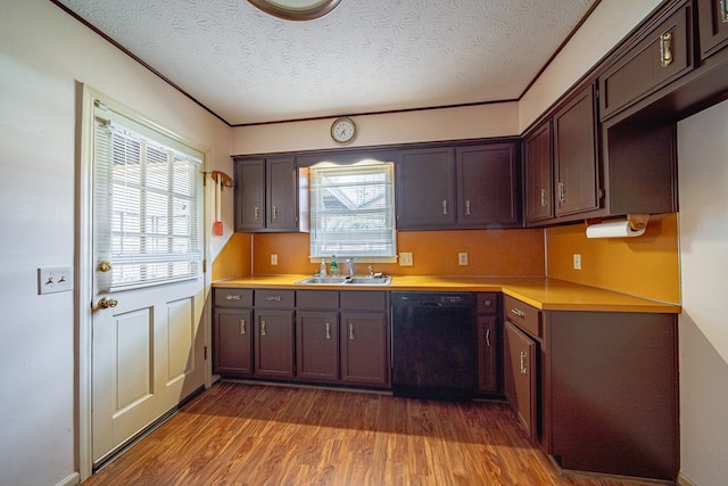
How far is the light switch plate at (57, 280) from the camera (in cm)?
139.2
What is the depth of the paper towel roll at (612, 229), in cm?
158.1
